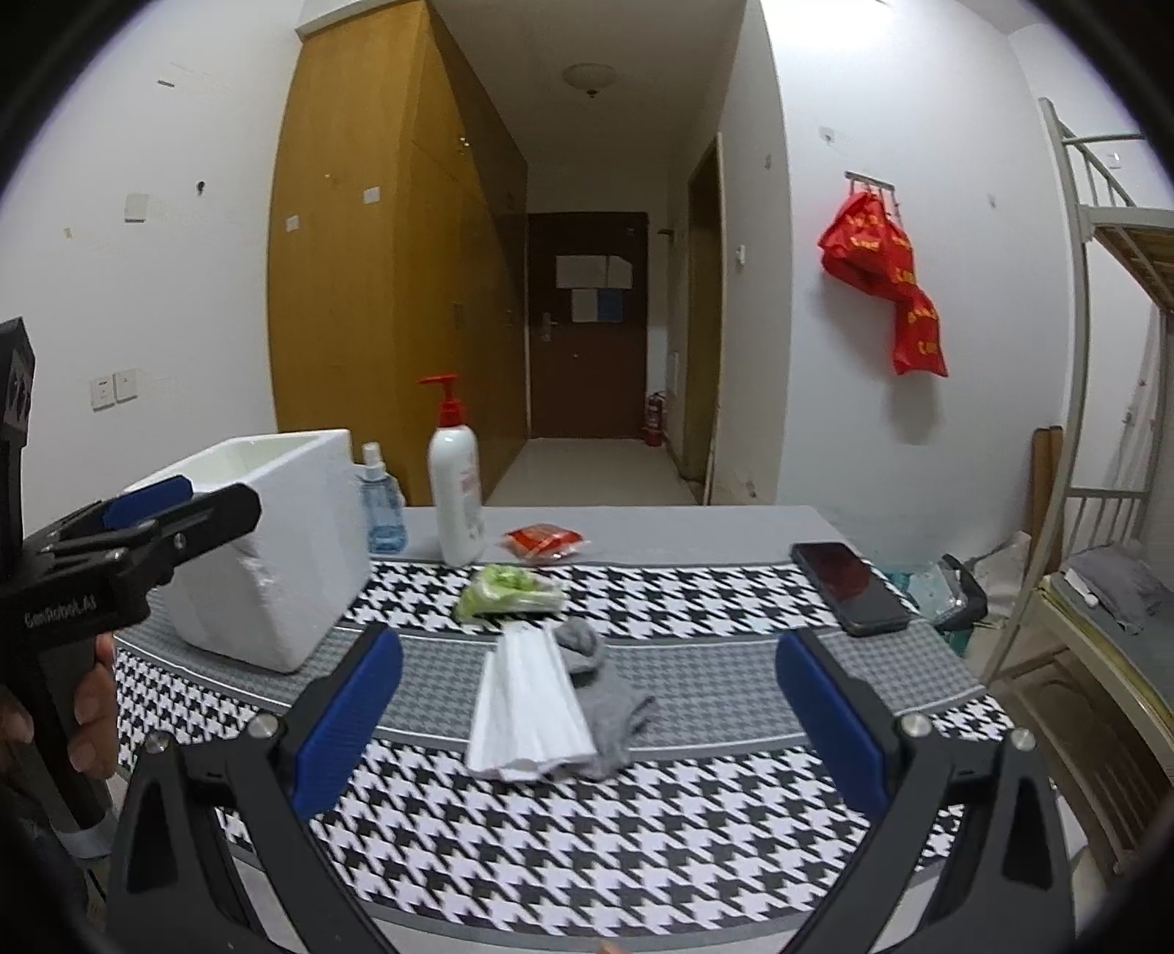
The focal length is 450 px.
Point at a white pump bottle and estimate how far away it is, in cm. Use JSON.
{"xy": [456, 492], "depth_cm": 44.0}
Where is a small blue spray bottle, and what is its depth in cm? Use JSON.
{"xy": [382, 507], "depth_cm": 48.6}
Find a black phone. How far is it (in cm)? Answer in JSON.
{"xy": [848, 577], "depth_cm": 41.2}
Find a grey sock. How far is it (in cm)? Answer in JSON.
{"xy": [606, 698], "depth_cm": 29.6}
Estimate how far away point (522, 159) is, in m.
2.968
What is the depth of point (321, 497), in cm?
34.4
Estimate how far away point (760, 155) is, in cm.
119.2
